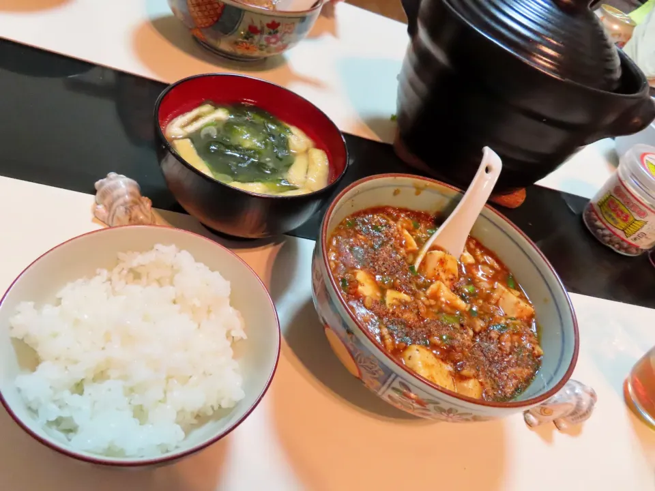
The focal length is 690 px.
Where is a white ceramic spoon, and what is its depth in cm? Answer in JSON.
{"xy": [466, 209], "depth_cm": 40.3}
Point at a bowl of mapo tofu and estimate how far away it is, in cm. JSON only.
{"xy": [439, 305], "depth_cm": 38.5}
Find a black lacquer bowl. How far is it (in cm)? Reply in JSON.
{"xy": [228, 198], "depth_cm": 35.2}
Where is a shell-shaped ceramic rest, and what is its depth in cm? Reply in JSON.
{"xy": [564, 407], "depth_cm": 37.9}
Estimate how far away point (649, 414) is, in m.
0.41
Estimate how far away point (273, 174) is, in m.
0.40
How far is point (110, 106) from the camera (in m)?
0.45
